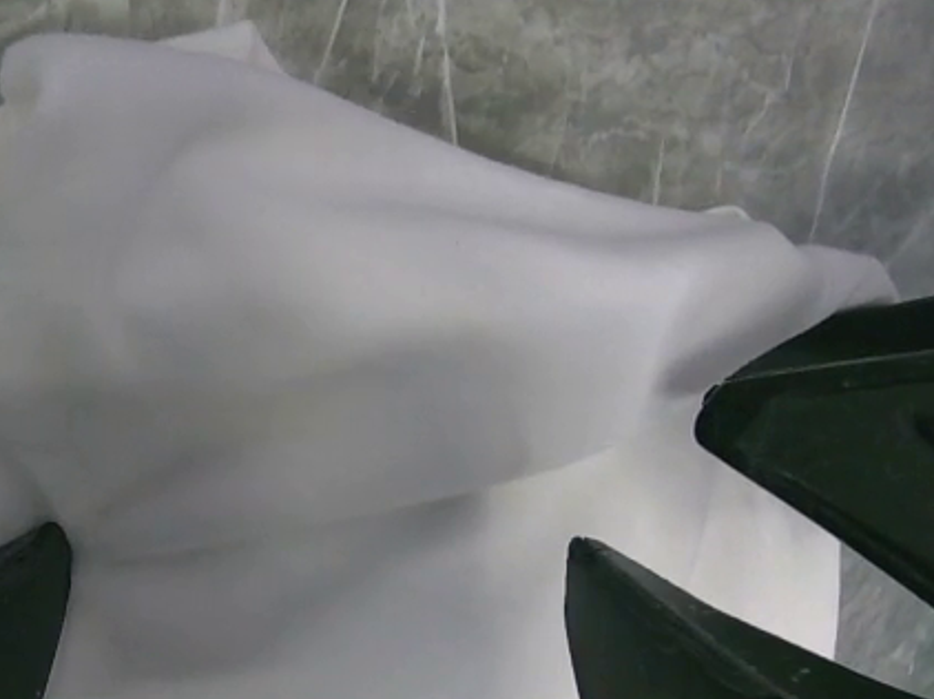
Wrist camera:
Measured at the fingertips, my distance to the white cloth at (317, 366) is 33 mm.
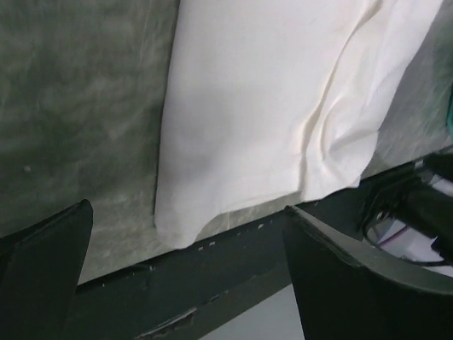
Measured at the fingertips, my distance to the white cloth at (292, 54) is 115 mm.
